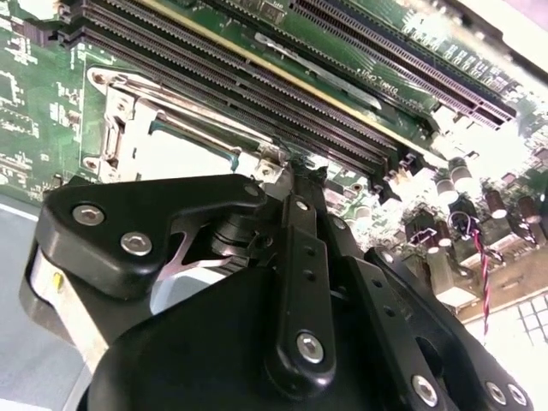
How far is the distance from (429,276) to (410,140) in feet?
0.359

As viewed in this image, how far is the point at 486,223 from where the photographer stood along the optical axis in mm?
169

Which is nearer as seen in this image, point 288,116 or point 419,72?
point 419,72

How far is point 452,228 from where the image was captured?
0.176 m

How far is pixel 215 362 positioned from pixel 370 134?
0.114 m

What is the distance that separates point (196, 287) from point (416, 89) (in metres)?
0.186

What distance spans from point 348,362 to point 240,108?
0.105m

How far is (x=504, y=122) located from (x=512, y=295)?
0.088 m

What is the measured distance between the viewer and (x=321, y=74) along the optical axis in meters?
0.109

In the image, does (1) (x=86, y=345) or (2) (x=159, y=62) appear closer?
(1) (x=86, y=345)

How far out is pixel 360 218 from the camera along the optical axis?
17.3 cm

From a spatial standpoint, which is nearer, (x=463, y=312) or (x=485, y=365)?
(x=485, y=365)

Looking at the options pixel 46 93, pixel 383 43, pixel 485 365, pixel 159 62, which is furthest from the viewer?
pixel 46 93

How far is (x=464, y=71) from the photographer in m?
0.120

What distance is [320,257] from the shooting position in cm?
9.2

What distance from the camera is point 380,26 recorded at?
0.113 m

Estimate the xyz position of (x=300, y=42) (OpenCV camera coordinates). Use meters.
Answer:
(0.010, -0.058, 0.121)

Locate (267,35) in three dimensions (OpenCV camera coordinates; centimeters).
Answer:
(-0.2, -5.6, 11.2)

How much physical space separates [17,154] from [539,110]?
248 millimetres

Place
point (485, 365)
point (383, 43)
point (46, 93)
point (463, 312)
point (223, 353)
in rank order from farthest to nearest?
point (463, 312), point (46, 93), point (383, 43), point (485, 365), point (223, 353)

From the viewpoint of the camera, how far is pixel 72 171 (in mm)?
188

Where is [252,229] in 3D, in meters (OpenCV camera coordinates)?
(-0.007, 0.008, 0.110)

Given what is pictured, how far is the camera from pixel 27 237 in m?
0.206
